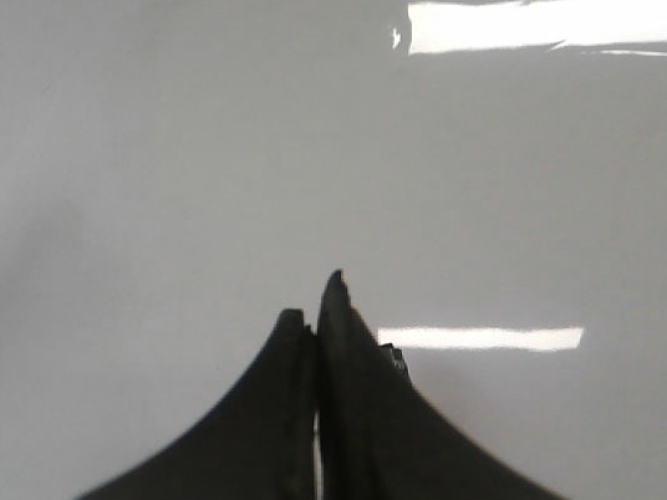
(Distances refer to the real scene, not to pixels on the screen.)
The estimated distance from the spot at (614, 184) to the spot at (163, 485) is 46 cm.
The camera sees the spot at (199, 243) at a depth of 46 cm.
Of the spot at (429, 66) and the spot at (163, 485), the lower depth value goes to the spot at (163, 485).
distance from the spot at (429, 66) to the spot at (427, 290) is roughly 18 cm
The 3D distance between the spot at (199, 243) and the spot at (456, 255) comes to 19 cm.
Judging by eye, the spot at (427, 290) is 45 cm from the camera.
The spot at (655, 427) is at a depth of 43 cm.
